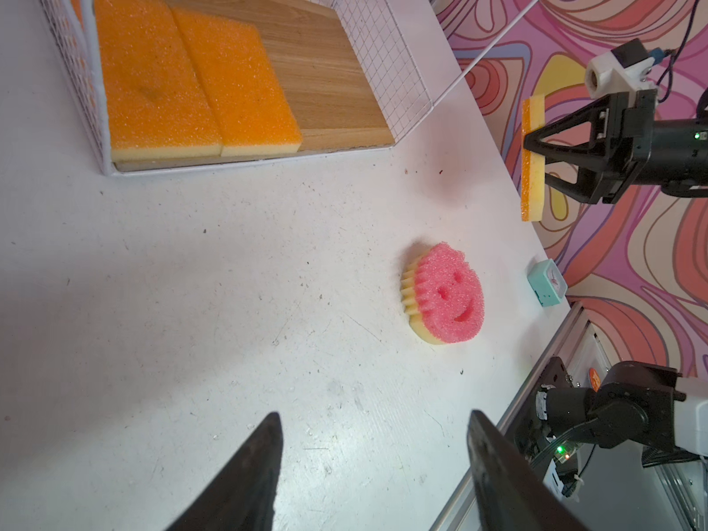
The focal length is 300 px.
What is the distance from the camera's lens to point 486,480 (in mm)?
79

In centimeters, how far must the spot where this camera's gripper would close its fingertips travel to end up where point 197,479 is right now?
16.2

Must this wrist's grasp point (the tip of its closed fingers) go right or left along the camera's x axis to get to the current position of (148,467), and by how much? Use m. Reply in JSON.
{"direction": "left", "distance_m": 0.126}

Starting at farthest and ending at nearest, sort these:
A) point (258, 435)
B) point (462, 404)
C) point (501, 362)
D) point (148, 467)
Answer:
point (501, 362)
point (462, 404)
point (148, 467)
point (258, 435)

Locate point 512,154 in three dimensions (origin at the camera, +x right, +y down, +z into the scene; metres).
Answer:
(0.353, -0.230, 0.629)

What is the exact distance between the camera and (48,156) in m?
0.201

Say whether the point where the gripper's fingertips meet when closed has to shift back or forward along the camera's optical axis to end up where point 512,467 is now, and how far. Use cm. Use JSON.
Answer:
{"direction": "back", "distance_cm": 2.7}

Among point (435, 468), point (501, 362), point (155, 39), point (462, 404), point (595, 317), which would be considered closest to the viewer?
point (155, 39)

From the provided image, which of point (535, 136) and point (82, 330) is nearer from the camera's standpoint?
point (82, 330)

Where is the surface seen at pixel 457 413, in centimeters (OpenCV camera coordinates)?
(11.7, 15.4, 32.6)

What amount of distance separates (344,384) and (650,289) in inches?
24.06

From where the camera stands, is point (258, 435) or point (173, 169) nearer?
point (258, 435)

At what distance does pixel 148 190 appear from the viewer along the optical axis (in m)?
0.226

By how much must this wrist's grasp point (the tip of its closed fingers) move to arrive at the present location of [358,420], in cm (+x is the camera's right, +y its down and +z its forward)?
(-0.1, 7.7, 16.7)

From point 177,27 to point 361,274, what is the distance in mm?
243

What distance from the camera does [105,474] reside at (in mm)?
175

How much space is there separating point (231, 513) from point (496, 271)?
0.463 metres

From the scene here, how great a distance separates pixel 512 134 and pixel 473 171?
212 mm

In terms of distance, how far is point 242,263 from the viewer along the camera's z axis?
0.247m

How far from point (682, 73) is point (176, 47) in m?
0.672

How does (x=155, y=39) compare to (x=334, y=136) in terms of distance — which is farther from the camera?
(x=334, y=136)

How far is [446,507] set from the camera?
0.931 ft

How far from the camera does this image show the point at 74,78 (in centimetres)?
21.2

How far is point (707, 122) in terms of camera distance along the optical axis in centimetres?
24.1

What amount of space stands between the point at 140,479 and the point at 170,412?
0.033 metres

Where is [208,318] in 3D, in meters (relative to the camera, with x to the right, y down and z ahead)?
(-0.104, 0.035, 0.223)

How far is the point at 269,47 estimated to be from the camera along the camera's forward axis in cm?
31.2
